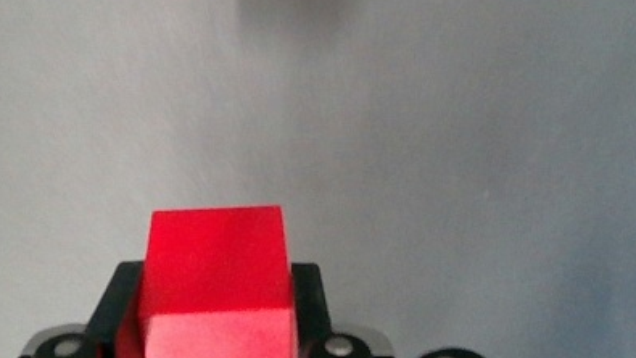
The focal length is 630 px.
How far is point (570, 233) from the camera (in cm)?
29.3
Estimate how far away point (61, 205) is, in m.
0.280
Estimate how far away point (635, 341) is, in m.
0.338
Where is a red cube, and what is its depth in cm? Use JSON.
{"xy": [218, 303], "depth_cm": 13.8}
